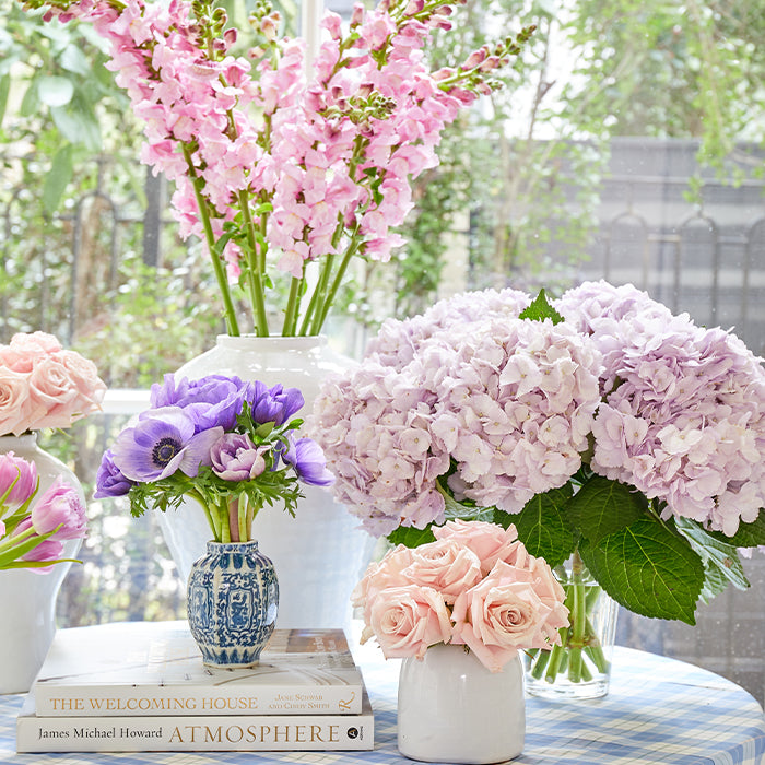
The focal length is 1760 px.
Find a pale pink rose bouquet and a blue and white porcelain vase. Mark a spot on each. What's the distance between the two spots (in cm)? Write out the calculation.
Pale pink rose bouquet: pixel (462, 596), depth ~ 146.1 cm
Blue and white porcelain vase: pixel (232, 603), depth ~ 156.1 cm
Difference in the image plane ~ 20.1 cm
Depth difference = 156.1 - 146.1 = 10.0 cm
Straight-line distance = sqrt(difference in the image plane**2 + depth difference**2) = sqrt(20.1**2 + 10.0**2) = 22.5 cm
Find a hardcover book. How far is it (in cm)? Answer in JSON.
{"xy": [197, 732], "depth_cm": 151.5}
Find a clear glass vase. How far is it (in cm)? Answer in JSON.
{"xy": [577, 642], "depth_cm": 170.6}
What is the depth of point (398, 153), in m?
1.831
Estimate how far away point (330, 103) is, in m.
1.777
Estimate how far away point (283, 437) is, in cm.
156.7
